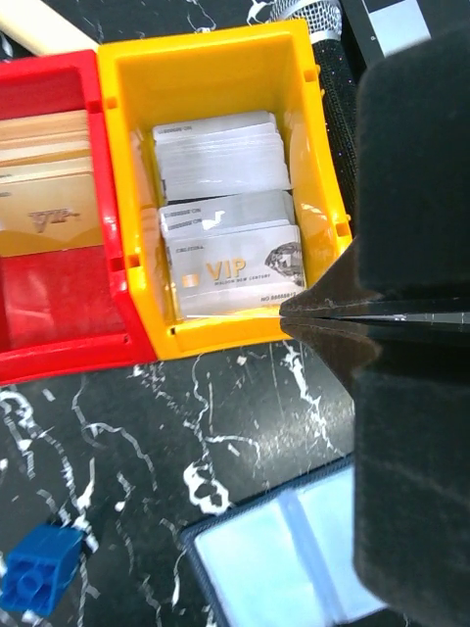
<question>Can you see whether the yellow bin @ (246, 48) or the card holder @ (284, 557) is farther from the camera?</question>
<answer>It would be the card holder.</answer>
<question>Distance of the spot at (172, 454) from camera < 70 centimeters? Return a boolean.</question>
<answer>true</answer>
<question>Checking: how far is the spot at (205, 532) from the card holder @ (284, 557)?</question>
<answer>It's about 5.8 centimeters.</answer>
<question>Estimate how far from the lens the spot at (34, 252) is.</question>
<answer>Around 27.9 centimeters.</answer>
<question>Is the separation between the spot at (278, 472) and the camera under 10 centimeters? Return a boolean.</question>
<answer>false</answer>
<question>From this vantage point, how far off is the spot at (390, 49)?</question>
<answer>Estimated at 27.1 centimeters.</answer>
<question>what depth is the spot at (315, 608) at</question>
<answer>Its depth is about 26.4 centimeters.</answer>
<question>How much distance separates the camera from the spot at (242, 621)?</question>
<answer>About 26.2 centimeters from the camera.</answer>
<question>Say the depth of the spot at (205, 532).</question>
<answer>26.5 centimeters or so.</answer>
